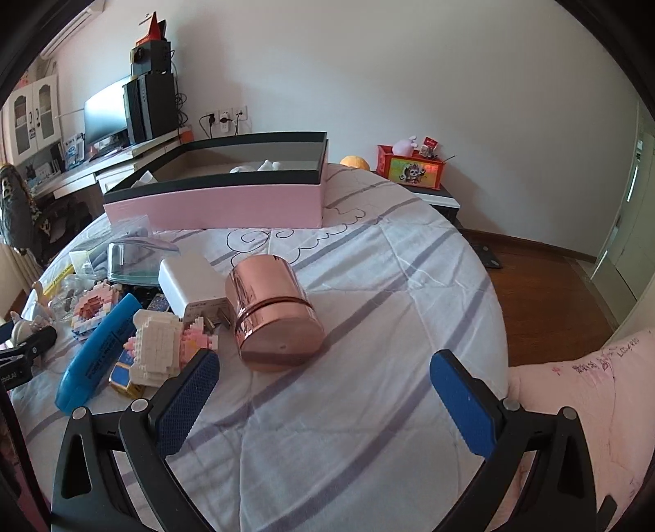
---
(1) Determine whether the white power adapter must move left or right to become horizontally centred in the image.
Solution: right
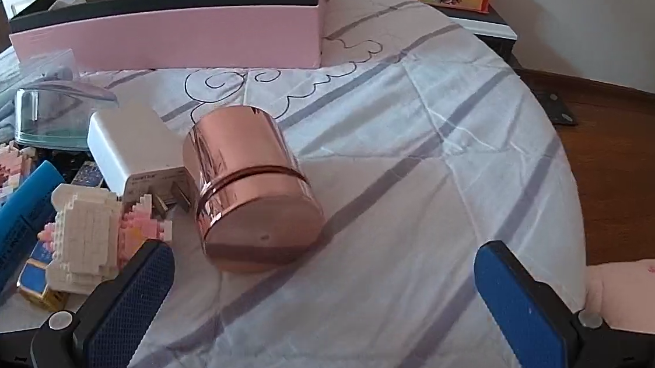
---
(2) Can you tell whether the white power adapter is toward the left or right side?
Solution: left
